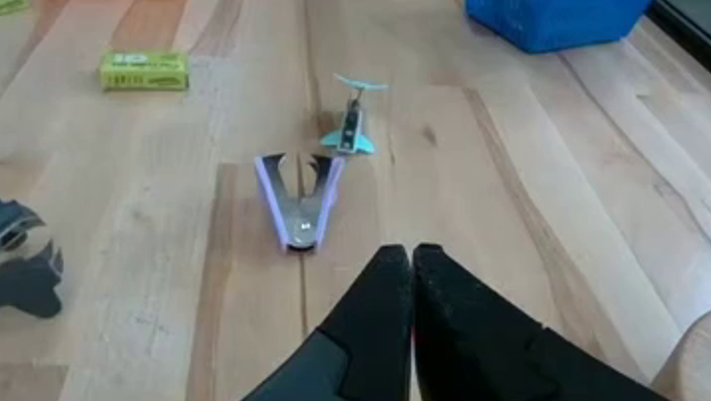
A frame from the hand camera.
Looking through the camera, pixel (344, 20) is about fifty-three centimetres away.
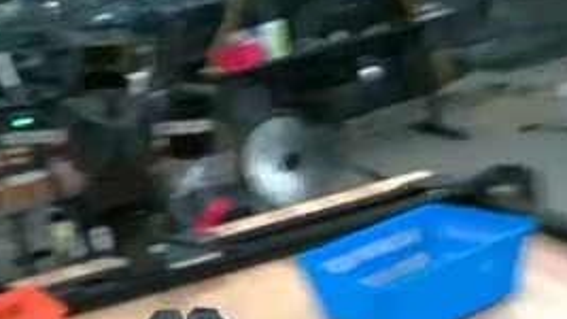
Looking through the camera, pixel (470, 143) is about four hundred twenty centimetres away.
